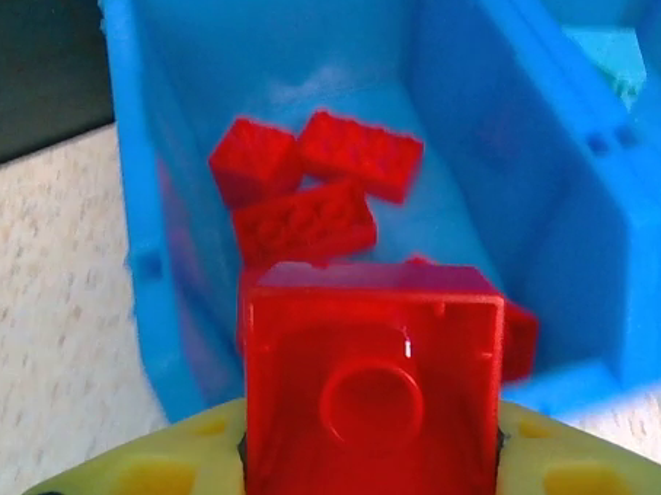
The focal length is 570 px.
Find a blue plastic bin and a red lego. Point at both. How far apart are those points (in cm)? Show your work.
Blue plastic bin: pixel (404, 6), depth ≈ 30.0 cm
Red lego: pixel (339, 147), depth ≈ 29.6 cm
Offset in the image plane ≈ 8.3 cm
Depth offset = 30.0 - 29.6 = 0.4 cm
Distance = √(offset in the image plane² + depth offset²) = √(8.3² + 0.4²) = 8.3 cm
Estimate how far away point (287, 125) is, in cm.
32.5
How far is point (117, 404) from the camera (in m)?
0.250
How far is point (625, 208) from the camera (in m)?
0.169
